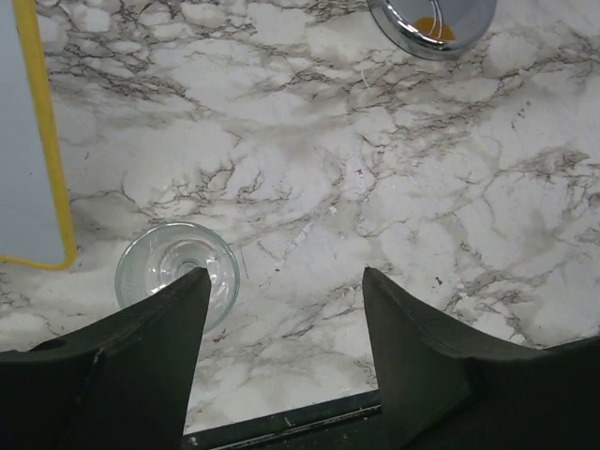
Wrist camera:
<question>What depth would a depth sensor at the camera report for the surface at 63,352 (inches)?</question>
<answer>2.7 inches.</answer>
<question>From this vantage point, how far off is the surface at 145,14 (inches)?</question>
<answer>12.6 inches.</answer>
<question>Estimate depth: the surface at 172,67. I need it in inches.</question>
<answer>12.7 inches.</answer>
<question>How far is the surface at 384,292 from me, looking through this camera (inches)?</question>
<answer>4.5 inches.</answer>
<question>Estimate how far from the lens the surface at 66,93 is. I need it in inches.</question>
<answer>11.9 inches.</answer>
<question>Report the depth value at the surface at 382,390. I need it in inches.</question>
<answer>4.6 inches.</answer>
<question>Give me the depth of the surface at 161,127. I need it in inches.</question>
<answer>12.5 inches.</answer>
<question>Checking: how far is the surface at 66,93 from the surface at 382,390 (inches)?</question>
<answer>13.1 inches.</answer>
